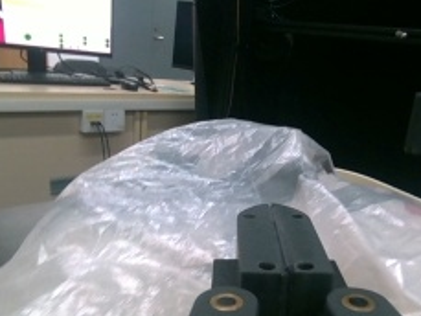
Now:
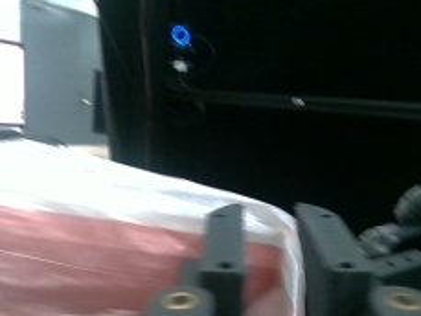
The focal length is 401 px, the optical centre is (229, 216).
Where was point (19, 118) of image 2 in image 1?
[105, 47]
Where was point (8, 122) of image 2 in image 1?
[95, 50]
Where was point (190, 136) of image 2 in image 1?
[275, 71]
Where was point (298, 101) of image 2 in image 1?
[401, 34]
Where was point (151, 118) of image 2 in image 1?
[238, 50]
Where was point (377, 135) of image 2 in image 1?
out of view
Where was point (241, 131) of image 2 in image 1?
[332, 67]
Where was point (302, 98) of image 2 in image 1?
[406, 31]
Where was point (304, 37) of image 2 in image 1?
out of view
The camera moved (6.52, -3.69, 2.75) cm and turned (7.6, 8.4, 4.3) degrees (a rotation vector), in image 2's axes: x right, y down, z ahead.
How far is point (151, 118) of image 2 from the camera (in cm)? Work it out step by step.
Match in image 1: (238, 50)
Lens distortion: small
Corrected for the turn = (238, 50) rotated by (-7.6, -8.4, -4.3) degrees = (170, 110)
Parallax in x = 170 − 151 = 19 px
Pixels from centre = 170 − 229 = -59 px
Depth = (focal length × move right − pixels from centre × move ahead) ÷ parallax = (401 × 6.52 − (-59) × 2.75) ÷ 19 = (2614.52 − (-162.25)) ÷ 19 = 2776.77 ÷ 19 = 146.1 cm
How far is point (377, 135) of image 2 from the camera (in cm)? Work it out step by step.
Match in image 1: out of view, so can't triangulate
Estimated depth ≈ 105.0 cm
